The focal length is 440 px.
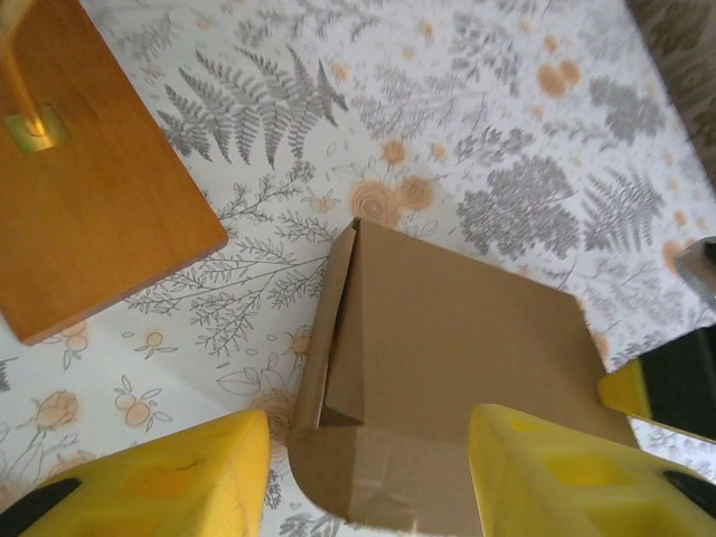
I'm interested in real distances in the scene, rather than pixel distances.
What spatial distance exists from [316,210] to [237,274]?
7.5 centimetres

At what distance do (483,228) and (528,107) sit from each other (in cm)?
16.1

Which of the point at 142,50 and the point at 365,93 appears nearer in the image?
the point at 142,50

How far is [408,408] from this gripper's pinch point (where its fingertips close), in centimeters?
11.8

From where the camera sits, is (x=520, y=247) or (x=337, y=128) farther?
(x=520, y=247)

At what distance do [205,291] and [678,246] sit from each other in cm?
50.8

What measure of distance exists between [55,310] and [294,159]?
18.1 centimetres

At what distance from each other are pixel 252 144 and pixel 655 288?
0.426 m

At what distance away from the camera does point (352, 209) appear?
0.333 m

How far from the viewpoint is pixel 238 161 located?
0.306 m

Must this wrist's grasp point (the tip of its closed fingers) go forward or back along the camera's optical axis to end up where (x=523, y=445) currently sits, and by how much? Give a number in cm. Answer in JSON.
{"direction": "back", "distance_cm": 2.2}

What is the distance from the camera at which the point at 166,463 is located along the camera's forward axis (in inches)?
2.83

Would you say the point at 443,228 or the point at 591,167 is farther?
the point at 591,167

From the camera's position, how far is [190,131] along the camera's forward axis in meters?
0.298

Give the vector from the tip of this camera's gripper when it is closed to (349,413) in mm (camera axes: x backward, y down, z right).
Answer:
(-105, 31, -7)

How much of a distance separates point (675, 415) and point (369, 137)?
0.278m

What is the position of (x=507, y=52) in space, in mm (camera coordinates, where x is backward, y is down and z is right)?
(-457, -229, 154)

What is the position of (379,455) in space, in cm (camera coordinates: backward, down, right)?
(-18.5, 7.9, 0.8)

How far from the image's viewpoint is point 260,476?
88 mm

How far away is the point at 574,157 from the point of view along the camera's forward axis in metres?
0.457

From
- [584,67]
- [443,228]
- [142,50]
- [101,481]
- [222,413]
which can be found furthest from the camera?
[584,67]

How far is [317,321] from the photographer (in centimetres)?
27.1

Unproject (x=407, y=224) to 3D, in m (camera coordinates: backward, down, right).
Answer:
(-0.350, -0.036, 0.037)

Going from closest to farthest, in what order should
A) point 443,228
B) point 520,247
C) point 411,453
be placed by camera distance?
point 411,453 → point 443,228 → point 520,247

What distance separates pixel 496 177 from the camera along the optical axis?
1.321 ft

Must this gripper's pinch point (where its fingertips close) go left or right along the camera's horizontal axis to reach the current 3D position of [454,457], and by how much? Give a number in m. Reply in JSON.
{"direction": "right", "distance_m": 0.041}

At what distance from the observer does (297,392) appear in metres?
0.282
